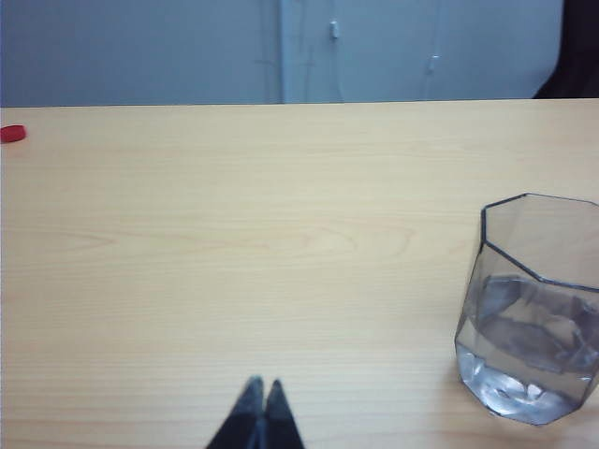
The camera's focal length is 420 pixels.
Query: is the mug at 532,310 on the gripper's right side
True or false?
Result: true
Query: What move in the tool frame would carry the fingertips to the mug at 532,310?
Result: right 4.2 inches; down 1.7 inches; forward 3.2 inches
